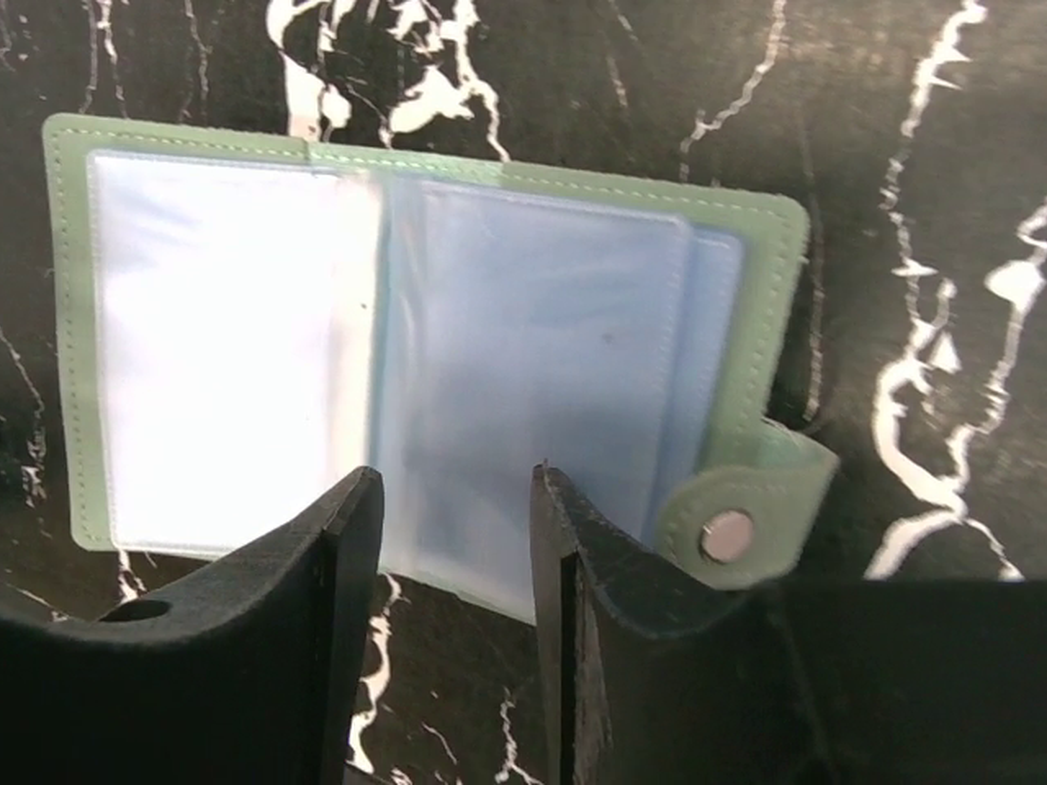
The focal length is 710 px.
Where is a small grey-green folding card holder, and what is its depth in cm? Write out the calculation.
Position in the image: (450, 319)
Edge pixels: (59, 339), (763, 418)
Apparent size = sqrt((763 - 59)^2 + (418 - 339)^2) = 708 px
Physical size: about 15.8 cm
Depth = focal length * physical size / apparent size = 710 * 15.8 / 708 = 15.8 cm
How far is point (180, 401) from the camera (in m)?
0.17
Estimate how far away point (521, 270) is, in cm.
13.9
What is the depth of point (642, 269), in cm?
12.9
